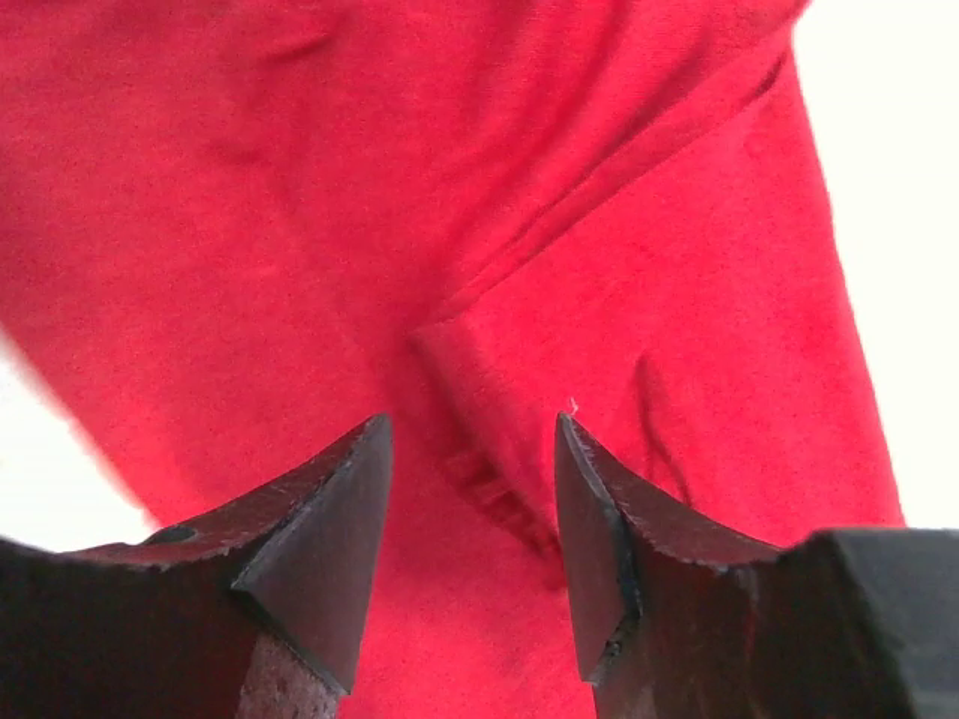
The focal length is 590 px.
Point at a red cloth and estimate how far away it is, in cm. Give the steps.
Position in the image: (471, 217)
Edges: (32, 359), (862, 359)
Size in the image = 862 - 32 = 830 px
Physical size ≈ 27.5 cm
Depth = focal length × physical size / size in the image = 590 × 27.5 / 830 = 19.5 cm
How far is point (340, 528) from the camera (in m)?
0.102
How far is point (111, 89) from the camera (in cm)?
15.6
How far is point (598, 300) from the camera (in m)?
0.194
